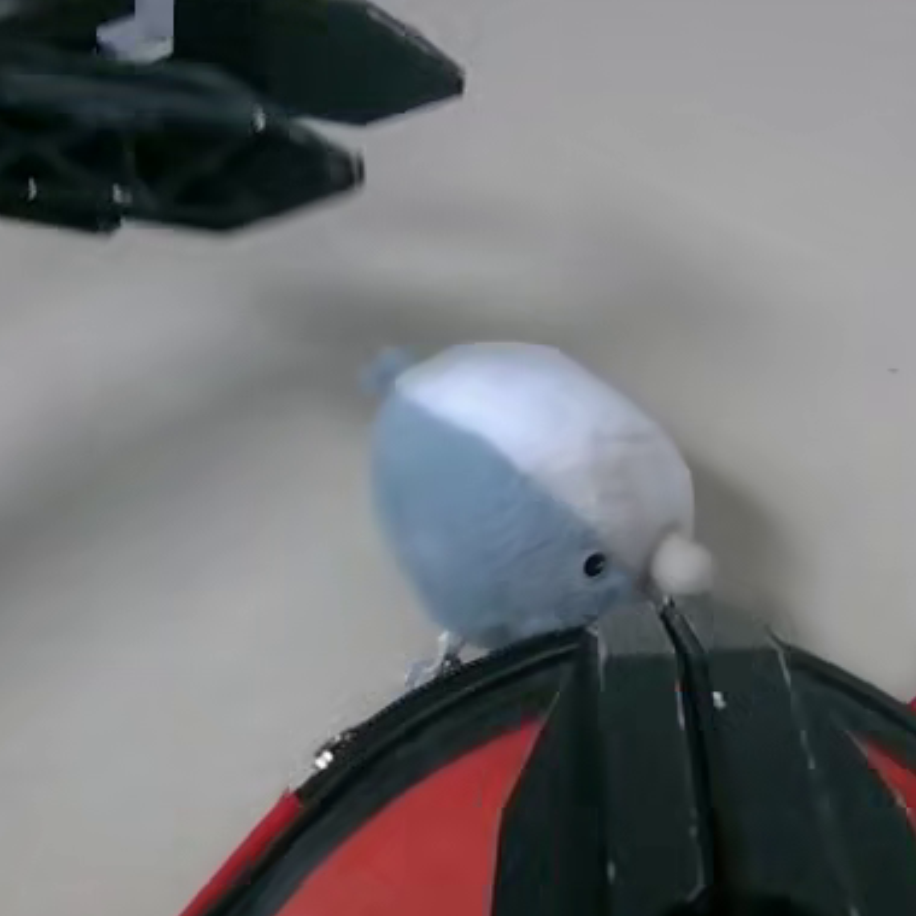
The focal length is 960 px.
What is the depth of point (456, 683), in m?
0.181
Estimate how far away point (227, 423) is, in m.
0.319
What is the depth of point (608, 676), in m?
0.076
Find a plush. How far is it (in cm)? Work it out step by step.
Pixel: (536, 500)
Edges: (379, 520), (669, 440)
Size in the image = sqrt((669 - 379)^2 + (520 - 440)^2) = 301 px
Actual size ≈ 6.7 cm
Depth = focal length * actual size / size in the image = 960 * 6.7 / 301 = 21.4 cm
